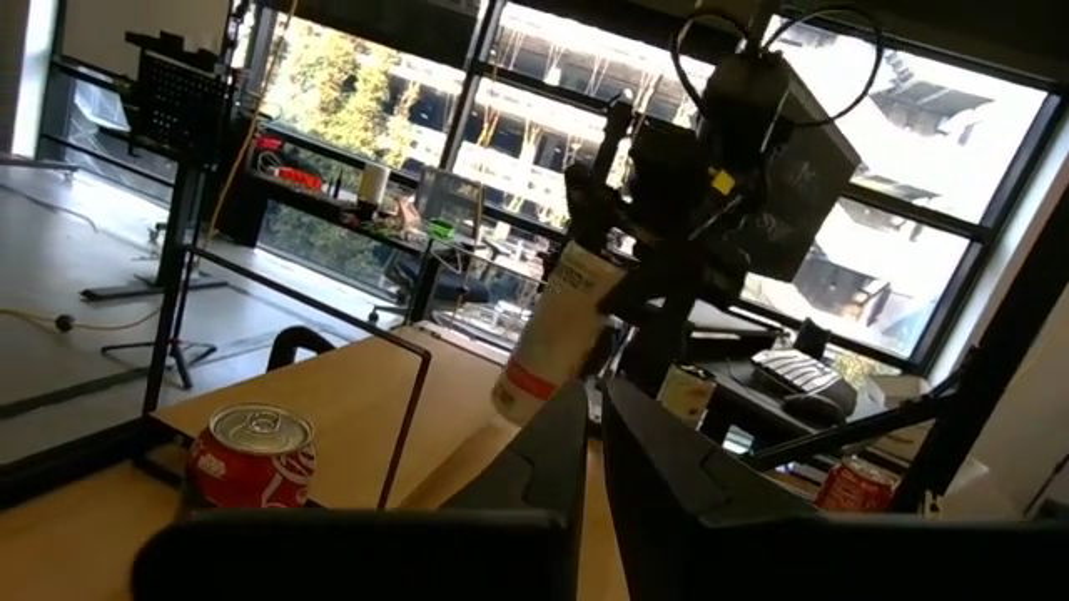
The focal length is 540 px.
If the tall can at x=565, y=324 is towed to the right on screen, is it being pulled toward the red can at x=859, y=484?
1) yes 2) no

1

If x increases rightward in the image, is the image x of the tall can at x=565, y=324 minus the image x of the red can at x=859, y=484 positive or negative?
1) negative 2) positive

1

